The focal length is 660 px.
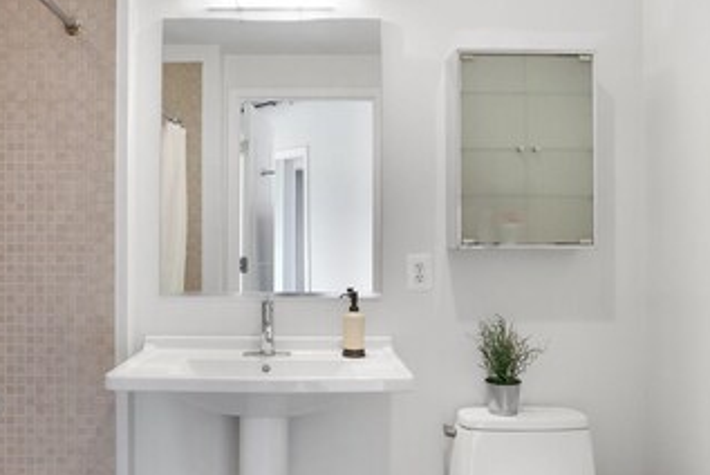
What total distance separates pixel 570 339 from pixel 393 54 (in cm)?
115

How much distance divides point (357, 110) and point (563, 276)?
906 millimetres

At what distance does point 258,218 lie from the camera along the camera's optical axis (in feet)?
7.35

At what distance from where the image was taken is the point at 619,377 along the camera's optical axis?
2.32 m

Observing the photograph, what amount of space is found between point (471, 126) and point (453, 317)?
642mm

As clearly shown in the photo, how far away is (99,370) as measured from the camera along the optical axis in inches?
83.6

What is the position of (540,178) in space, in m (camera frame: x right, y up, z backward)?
(0.61, 0.19, -2.24)

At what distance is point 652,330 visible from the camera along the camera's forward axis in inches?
89.9

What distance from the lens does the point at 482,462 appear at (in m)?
2.09

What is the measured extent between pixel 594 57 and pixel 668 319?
90cm

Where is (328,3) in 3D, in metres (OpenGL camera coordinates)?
(-0.10, 0.79, -2.27)

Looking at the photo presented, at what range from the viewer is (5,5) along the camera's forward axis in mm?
2132

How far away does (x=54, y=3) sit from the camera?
1998 millimetres

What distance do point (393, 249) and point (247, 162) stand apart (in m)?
0.58

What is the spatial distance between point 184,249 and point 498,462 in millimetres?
1234

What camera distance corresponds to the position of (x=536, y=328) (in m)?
2.31

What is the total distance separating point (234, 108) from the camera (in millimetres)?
2243

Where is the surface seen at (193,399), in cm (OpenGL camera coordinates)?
(-47, -47, -187)
